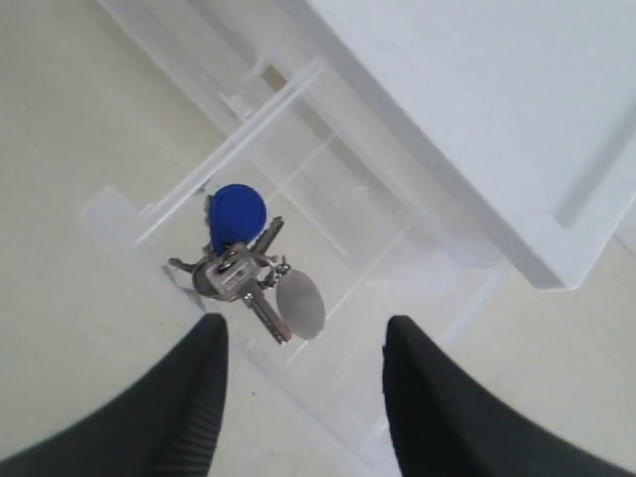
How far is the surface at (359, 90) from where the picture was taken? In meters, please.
I'd estimate 0.212 m.
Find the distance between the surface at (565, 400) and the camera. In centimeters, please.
The depth is 48.7 cm.
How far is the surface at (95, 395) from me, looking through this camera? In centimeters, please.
Roughly 35.5 cm.
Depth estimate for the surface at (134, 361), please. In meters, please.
The surface at (134, 361) sits about 0.367 m away.
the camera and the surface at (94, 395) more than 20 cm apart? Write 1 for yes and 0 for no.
1
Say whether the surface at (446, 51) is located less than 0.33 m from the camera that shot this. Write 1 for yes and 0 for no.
1
